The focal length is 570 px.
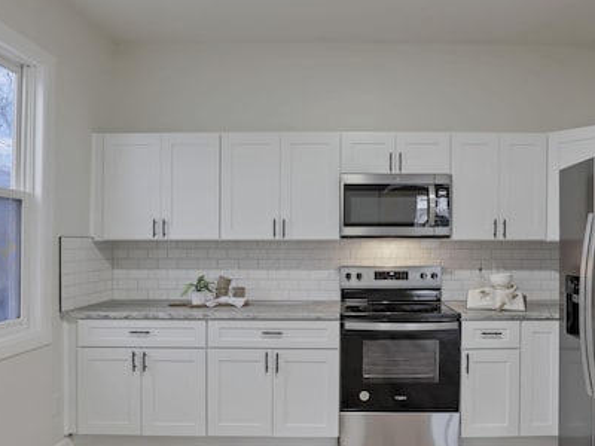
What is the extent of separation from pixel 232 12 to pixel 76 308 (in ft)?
6.91

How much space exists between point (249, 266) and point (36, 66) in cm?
182

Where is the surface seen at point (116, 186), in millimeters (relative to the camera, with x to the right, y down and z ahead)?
(-1204, -238, 4004)

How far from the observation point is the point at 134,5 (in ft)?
12.1

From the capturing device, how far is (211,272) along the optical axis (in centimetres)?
424

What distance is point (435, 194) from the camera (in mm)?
3725

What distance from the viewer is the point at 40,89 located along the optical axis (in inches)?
134

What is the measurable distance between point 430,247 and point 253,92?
5.58 ft

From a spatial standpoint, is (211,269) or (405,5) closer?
(405,5)

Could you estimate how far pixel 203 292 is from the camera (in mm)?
4025

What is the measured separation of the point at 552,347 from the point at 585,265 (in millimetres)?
1157

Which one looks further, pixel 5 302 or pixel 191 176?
pixel 191 176

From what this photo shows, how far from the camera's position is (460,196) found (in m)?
3.76

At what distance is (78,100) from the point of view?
387cm

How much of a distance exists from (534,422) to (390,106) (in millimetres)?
2356

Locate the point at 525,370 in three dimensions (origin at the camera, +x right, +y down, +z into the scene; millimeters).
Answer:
(1407, 912, 3382)

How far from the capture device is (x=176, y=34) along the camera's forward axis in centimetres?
417

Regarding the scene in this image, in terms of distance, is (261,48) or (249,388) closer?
(249,388)

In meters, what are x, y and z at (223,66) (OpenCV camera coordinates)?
(-0.52, -1.13, 4.27)

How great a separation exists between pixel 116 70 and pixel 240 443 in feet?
9.12

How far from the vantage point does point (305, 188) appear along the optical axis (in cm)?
387
